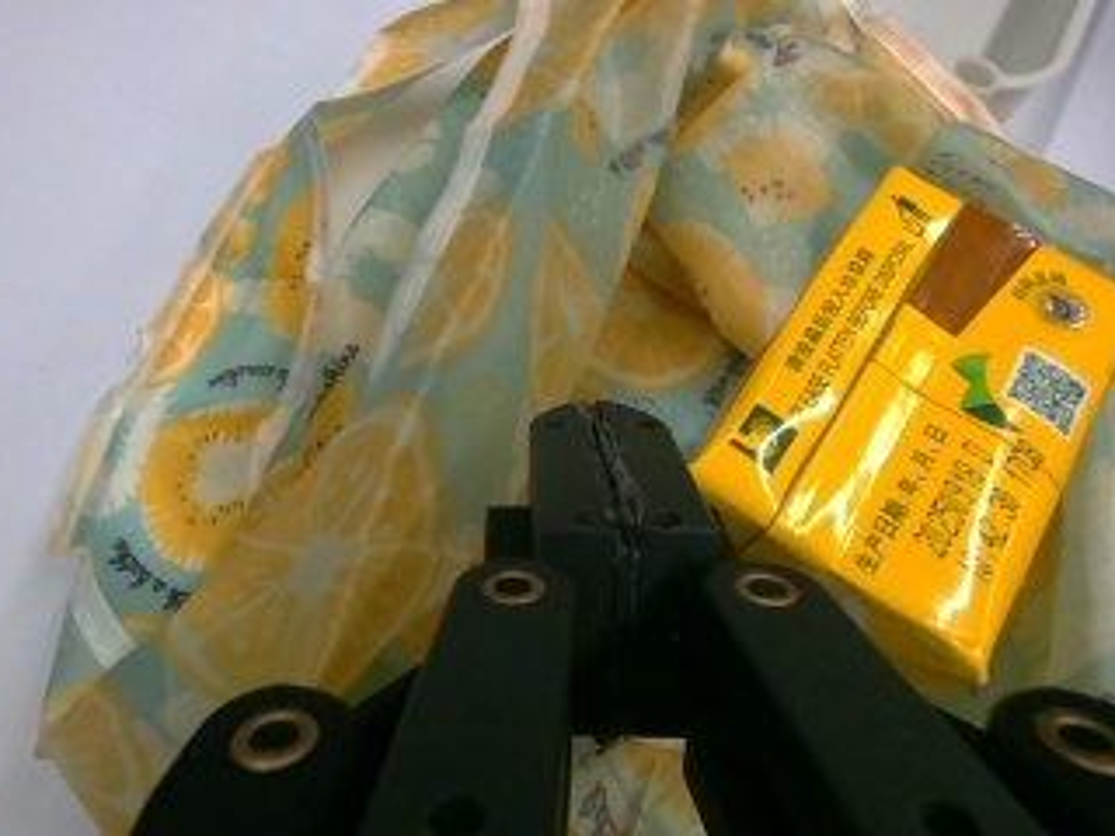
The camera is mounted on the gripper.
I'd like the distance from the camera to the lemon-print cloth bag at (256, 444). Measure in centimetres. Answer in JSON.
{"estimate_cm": 19.1}
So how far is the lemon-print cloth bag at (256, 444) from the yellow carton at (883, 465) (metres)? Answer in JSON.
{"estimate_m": 0.149}
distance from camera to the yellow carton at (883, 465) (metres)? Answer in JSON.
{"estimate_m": 0.096}
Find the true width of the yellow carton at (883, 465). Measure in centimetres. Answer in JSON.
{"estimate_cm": 4.0}
